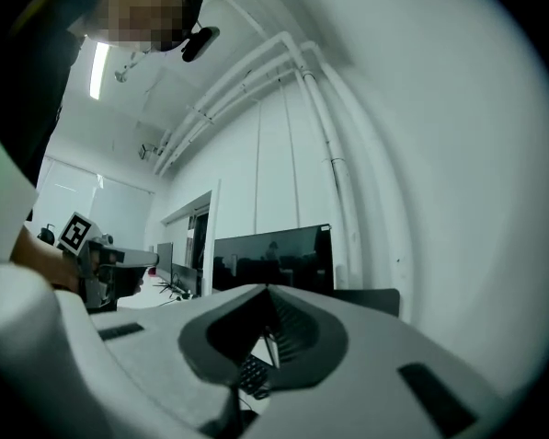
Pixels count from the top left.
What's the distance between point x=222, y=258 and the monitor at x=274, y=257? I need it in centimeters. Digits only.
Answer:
33.6
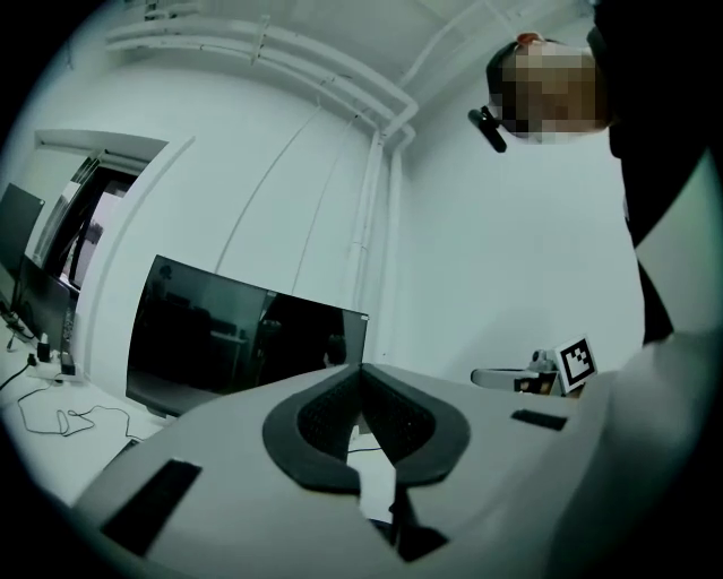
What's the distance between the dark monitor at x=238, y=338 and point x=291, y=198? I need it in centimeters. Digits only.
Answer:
66.8
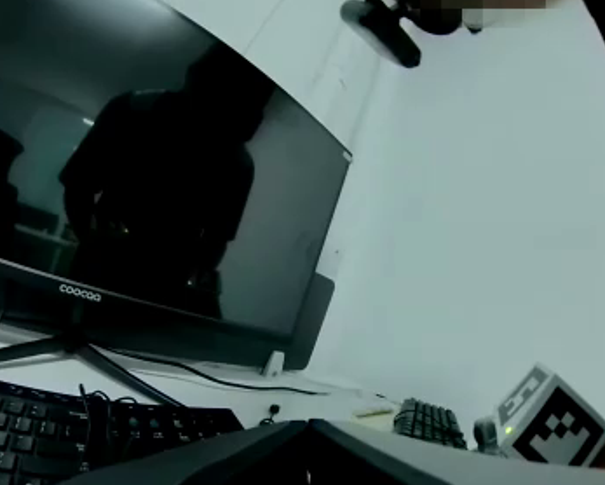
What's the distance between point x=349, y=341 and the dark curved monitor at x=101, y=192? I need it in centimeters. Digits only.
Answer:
84.5
